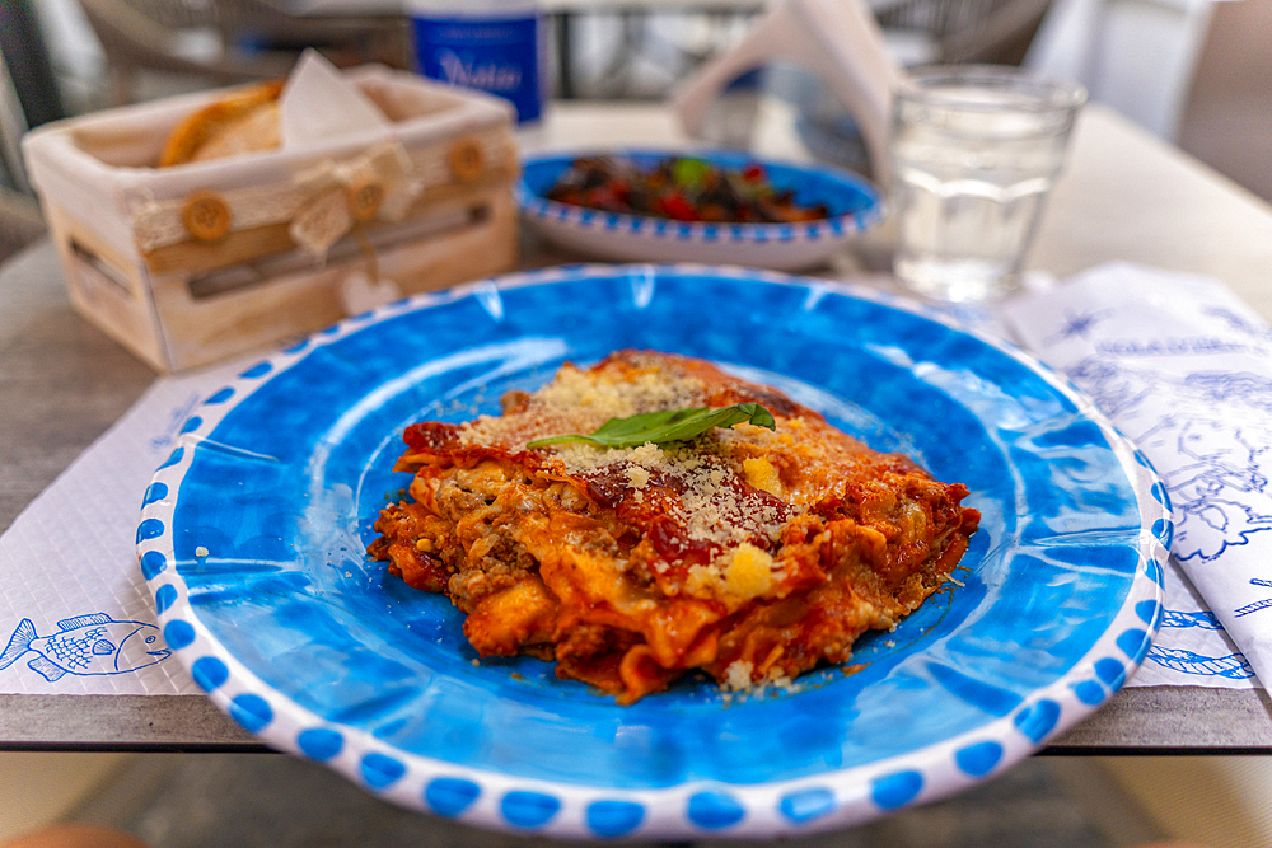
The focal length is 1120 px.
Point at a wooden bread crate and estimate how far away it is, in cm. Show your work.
Location: (275, 219)
Edges: (57, 246), (511, 188)
Span in pixels = sqrt((511 - 57)^2 + (246 - 188)^2) = 458 px
Real span: about 17.0 cm
Depth = focal length * real span / span in pixels = 1120 * 17.0 / 458 = 41.6 cm
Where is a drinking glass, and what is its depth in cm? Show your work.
Location: (974, 174)
Edges: (939, 299), (1005, 68)
Span in pixels = sqrt((1005 - 939)^2 + (299 - 68)^2) = 240 px
Real span: about 10.2 cm
Depth = focal length * real span / span in pixels = 1120 * 10.2 / 240 = 47.6 cm
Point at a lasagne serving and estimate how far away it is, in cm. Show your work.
Location: (669, 529)
Edges: (379, 519), (964, 549)
Span in pixels = sqrt((964 - 379)^2 + (549 - 519)^2) = 586 px
Real span: about 15.6 cm
Depth = focal length * real span / span in pixels = 1120 * 15.6 / 586 = 29.8 cm
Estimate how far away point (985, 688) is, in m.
0.259
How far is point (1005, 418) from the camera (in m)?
0.348
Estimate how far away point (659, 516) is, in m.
0.293
